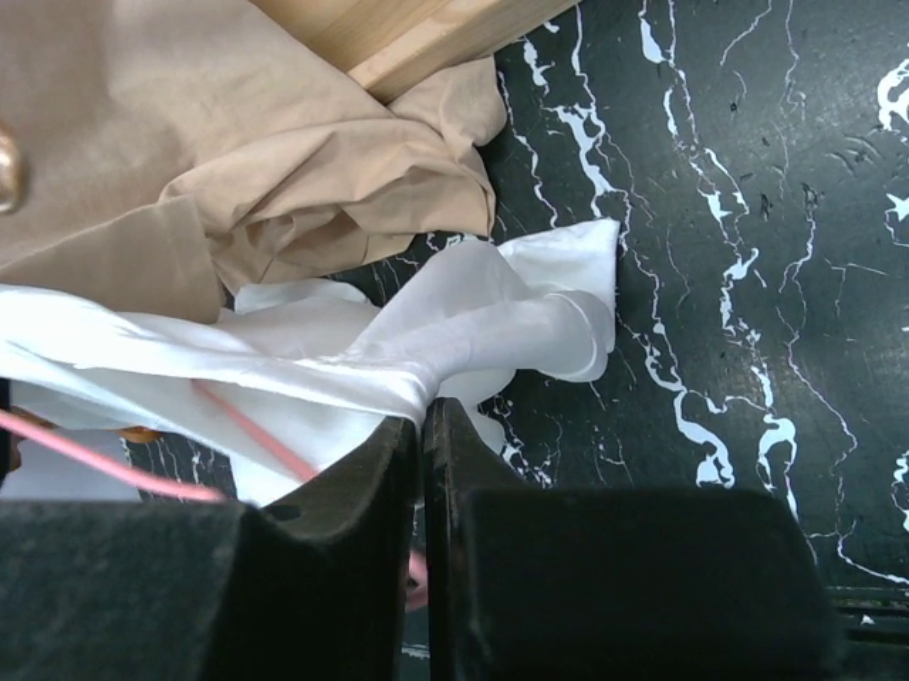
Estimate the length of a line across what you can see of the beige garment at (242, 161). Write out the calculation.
Real span ≈ 26.4 cm
Edges: (29, 161), (480, 161)
Span in the image = 480 − 29 = 451 px
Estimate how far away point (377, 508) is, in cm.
8.3
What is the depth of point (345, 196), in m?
0.379
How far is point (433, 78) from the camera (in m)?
0.364
